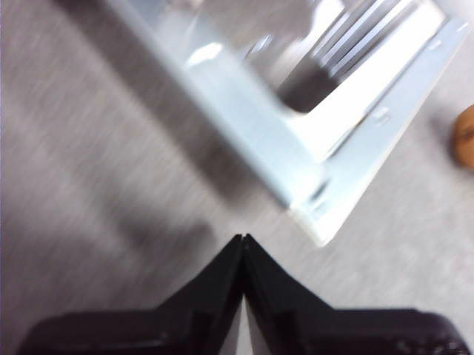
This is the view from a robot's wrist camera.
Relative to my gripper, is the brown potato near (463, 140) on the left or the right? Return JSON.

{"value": "right"}

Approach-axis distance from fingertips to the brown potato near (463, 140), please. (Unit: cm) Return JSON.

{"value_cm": 16.7}

